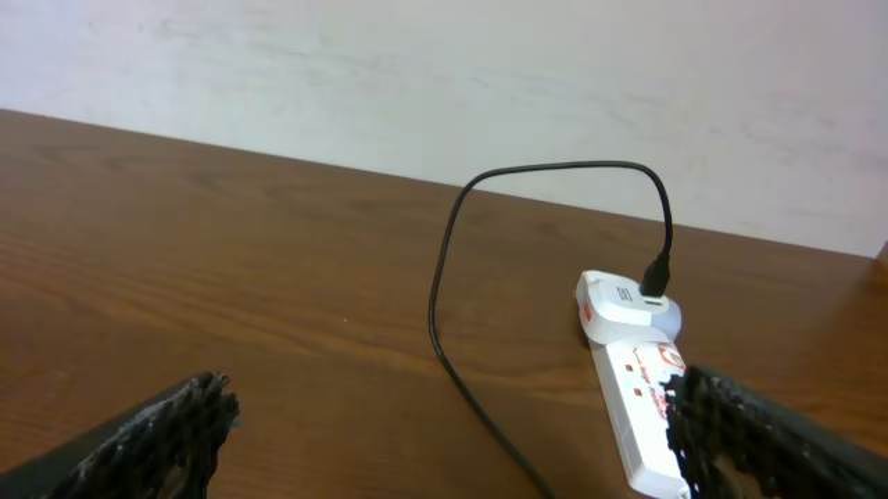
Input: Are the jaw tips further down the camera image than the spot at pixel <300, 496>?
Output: No.
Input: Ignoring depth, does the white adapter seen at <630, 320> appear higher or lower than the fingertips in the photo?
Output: Higher.
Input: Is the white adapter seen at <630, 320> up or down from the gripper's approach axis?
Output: Down.
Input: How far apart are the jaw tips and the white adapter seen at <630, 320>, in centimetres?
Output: About 27.2 centimetres.
